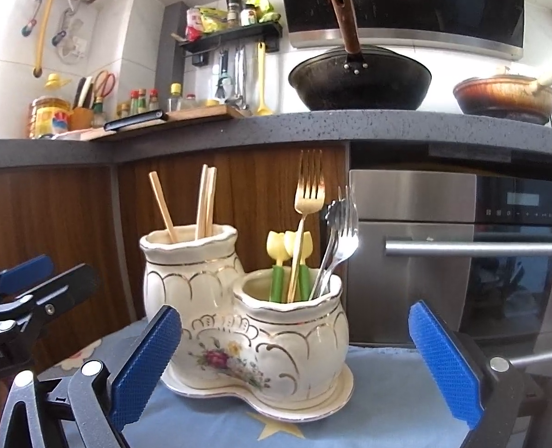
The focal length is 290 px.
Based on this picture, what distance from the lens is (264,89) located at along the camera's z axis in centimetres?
93.8

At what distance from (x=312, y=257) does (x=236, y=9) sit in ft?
3.259

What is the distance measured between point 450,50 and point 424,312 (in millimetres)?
1113

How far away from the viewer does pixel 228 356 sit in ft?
0.643

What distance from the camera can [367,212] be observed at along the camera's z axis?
0.408 m

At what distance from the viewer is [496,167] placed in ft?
1.333

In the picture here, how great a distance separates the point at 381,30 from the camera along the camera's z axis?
765mm

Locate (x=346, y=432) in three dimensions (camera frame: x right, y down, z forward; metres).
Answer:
(0.053, 0.166, 0.177)

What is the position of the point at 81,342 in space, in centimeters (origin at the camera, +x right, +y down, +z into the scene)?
(-39.0, 23.0, 43.3)

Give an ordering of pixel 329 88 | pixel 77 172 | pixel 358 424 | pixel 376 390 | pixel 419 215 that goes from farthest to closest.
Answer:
pixel 329 88
pixel 77 172
pixel 419 215
pixel 376 390
pixel 358 424

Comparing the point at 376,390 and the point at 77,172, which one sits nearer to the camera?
the point at 376,390

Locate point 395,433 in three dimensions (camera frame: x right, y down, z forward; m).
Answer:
(0.092, 0.167, 0.166)

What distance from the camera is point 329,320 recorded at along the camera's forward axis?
18.5 centimetres

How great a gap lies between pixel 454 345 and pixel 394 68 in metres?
0.585

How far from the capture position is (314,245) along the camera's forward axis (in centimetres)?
43.4

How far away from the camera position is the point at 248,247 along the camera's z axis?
47.3 centimetres

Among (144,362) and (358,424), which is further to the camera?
(358,424)

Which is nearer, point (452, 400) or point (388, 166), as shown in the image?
point (452, 400)

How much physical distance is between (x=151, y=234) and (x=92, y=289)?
10.9 centimetres

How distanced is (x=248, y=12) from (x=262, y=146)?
77.4cm

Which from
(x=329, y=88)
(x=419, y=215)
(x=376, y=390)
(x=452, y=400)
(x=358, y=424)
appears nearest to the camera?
(x=452, y=400)

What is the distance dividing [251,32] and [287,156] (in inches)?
30.12

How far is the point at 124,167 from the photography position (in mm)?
532
